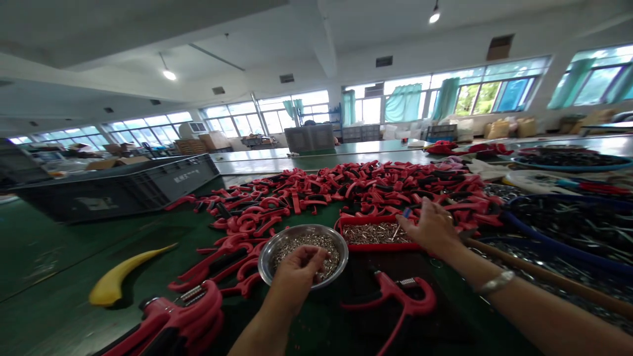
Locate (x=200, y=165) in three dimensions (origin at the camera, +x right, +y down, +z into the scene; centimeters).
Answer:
(-78.9, -12.6, 100.6)

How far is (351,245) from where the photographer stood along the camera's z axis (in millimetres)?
362

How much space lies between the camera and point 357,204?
1.838 feet

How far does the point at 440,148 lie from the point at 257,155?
6763 mm

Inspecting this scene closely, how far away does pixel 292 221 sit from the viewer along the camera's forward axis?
1.733 ft

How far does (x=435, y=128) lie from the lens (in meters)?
4.954

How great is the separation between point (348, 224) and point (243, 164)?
8.079 meters

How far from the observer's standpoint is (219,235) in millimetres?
519

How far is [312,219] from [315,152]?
152.5cm

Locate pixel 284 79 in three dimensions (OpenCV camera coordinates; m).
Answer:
(-1.187, -4.364, 4.995)

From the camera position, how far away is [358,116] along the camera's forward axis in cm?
519.5

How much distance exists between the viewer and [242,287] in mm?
291

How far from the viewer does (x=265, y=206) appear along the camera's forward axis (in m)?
0.576

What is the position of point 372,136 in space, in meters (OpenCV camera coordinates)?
(1.635, -1.874, 4.920)

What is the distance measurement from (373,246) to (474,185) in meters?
0.478

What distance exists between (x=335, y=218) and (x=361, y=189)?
18.6 cm

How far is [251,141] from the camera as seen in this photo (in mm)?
6787
